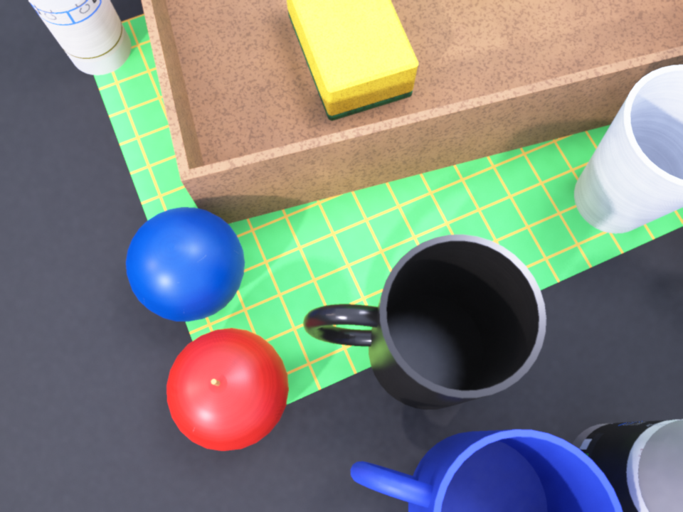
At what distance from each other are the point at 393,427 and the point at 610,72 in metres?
0.240

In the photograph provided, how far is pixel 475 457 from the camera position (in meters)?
0.344

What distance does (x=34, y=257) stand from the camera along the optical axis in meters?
0.384

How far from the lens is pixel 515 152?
405 mm

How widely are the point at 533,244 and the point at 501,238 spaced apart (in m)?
0.021

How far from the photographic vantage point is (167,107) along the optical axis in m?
0.330

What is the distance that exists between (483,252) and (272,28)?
0.252 m

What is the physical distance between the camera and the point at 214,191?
340 millimetres

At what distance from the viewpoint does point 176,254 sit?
314mm

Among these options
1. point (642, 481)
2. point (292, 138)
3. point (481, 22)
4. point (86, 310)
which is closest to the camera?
point (642, 481)

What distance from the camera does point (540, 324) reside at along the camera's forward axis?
258mm

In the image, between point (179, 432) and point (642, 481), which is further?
point (179, 432)

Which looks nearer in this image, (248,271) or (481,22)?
(248,271)

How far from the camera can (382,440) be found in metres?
0.351

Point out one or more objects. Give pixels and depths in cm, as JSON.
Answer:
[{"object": "ball", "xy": [185, 264], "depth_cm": 31.5}]

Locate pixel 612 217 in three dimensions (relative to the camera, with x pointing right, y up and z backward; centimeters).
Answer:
(16.6, 2.3, -36.3)

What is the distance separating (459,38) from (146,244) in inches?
10.49

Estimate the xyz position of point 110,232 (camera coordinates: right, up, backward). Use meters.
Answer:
(-0.151, 0.015, -0.388)
